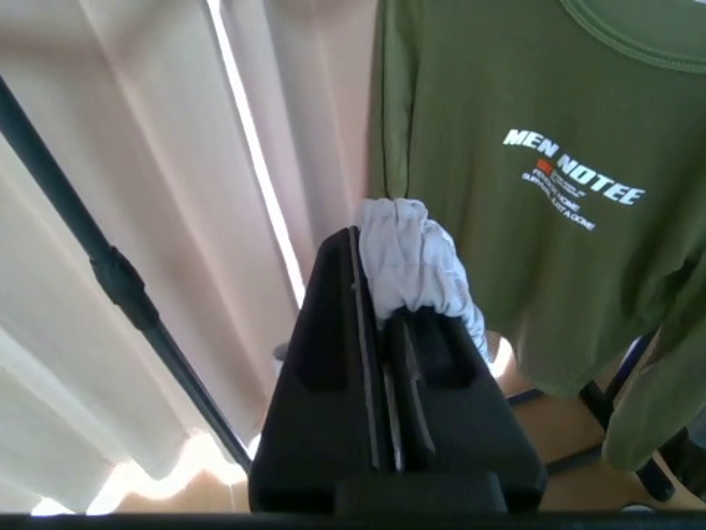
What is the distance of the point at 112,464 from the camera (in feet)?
3.415

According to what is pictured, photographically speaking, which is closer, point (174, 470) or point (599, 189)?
point (599, 189)

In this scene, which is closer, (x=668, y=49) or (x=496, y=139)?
(x=668, y=49)

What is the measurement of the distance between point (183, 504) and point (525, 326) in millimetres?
849

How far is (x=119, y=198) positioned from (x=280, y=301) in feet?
1.009

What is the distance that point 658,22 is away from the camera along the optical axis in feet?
1.111

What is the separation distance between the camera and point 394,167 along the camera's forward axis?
61.6 centimetres

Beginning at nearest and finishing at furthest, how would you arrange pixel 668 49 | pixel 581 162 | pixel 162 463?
pixel 668 49
pixel 581 162
pixel 162 463

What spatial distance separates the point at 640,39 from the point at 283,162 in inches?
14.46

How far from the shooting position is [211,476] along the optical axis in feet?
3.562

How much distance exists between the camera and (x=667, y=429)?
2.099ft

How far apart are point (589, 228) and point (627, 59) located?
7.57 inches

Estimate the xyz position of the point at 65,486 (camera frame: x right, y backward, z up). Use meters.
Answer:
(-0.605, -0.971, -0.466)

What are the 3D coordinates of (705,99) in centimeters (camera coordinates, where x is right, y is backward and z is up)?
(25.8, -36.3, 12.2)

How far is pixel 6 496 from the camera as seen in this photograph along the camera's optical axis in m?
0.877

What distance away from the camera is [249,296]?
30.92 inches

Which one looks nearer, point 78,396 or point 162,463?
point 78,396

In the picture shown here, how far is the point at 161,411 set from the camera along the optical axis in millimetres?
947

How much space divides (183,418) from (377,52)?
2.772ft

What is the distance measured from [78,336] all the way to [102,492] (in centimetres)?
58.7

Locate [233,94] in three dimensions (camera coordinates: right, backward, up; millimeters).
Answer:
(-126, -492, 176)

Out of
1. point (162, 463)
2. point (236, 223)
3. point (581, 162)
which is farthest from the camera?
point (162, 463)

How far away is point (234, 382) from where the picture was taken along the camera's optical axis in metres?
0.937
